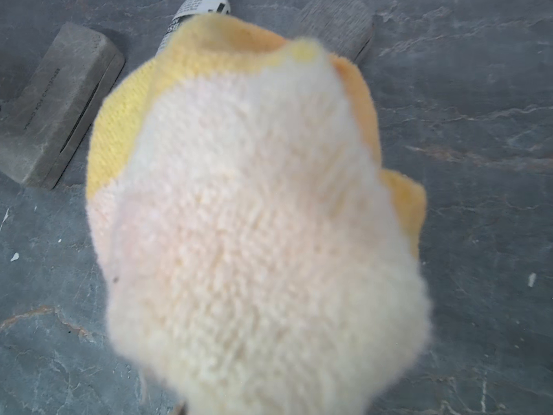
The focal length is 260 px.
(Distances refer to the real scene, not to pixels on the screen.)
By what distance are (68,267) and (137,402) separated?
0.438 feet

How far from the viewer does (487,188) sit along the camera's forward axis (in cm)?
21.3

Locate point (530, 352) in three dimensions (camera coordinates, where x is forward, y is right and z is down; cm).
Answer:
(19.3, 15.8, 8.5)

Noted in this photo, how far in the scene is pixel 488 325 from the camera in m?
0.198

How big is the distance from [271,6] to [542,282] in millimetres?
300

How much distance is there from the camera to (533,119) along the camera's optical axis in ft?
0.719

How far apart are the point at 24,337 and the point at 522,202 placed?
43.3 centimetres

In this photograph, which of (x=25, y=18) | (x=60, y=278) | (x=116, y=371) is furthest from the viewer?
(x=25, y=18)

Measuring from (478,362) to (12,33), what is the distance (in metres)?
0.585

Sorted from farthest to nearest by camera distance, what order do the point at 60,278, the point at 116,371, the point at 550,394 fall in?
the point at 60,278
the point at 116,371
the point at 550,394

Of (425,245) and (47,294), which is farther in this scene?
(47,294)

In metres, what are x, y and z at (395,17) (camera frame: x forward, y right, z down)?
(0.246, 0.103, -0.157)

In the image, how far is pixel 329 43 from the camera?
0.679 ft

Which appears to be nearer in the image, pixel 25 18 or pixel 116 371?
pixel 116 371

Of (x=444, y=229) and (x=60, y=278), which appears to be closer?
(x=444, y=229)

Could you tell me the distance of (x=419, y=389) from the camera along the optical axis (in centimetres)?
19.4

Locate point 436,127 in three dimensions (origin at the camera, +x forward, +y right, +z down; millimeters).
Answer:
(225, 123, -59)

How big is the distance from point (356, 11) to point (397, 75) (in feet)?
0.195

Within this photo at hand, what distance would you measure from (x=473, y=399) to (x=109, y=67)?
397 mm

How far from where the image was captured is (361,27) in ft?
0.690

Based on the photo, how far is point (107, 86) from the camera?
258mm

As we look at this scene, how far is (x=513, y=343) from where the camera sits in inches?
7.67

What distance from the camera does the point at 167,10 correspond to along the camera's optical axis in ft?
0.909
